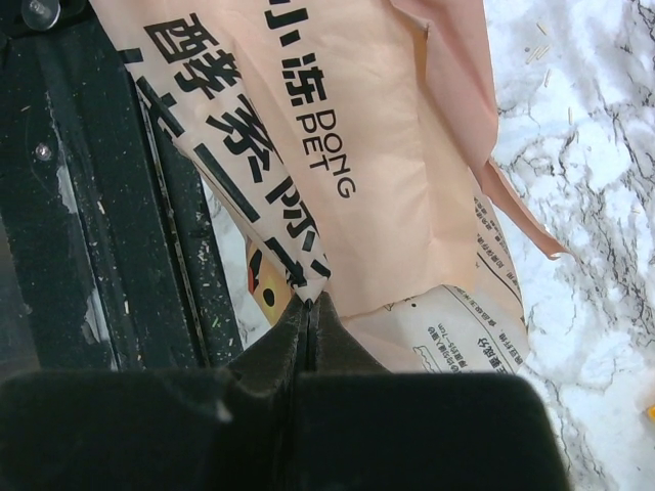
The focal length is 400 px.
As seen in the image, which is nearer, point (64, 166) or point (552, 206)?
point (552, 206)

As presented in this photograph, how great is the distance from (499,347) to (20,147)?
347 mm

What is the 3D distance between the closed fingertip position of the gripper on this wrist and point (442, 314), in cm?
5.5

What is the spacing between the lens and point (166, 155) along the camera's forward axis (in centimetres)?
29.9

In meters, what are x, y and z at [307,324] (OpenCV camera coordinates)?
(-0.006, 0.021, 0.111)

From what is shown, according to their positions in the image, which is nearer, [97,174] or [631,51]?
[631,51]

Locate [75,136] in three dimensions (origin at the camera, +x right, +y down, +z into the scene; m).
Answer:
(-0.188, -0.082, 0.293)

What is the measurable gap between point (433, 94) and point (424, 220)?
0.044m

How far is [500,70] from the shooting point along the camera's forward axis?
25.6 cm

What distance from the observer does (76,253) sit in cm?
29.3

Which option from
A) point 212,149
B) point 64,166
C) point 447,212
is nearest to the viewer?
point 212,149

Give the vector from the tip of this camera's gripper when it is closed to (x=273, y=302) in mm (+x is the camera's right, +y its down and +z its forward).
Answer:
(-19, 5, 29)

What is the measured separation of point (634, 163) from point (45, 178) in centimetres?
40.3

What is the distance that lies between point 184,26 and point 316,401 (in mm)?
111

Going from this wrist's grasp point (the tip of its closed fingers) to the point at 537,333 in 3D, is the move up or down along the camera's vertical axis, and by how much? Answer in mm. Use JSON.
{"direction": "down", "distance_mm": 36}

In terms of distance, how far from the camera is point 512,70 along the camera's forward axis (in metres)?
0.255

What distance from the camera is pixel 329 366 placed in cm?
8.1

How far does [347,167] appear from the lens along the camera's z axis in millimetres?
137

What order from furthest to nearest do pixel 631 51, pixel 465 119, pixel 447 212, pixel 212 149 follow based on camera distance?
pixel 631 51 > pixel 447 212 > pixel 465 119 > pixel 212 149

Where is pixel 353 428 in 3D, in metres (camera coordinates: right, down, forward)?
(0.002, 0.014, 0.031)

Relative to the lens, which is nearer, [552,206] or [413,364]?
[413,364]

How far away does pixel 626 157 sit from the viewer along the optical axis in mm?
248

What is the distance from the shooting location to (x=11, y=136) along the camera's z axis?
0.296 m

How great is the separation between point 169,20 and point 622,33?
0.274 m

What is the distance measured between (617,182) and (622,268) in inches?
2.14

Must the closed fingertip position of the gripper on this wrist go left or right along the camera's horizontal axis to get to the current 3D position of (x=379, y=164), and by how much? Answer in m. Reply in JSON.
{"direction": "right", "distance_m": 0.023}

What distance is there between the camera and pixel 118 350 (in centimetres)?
29.6
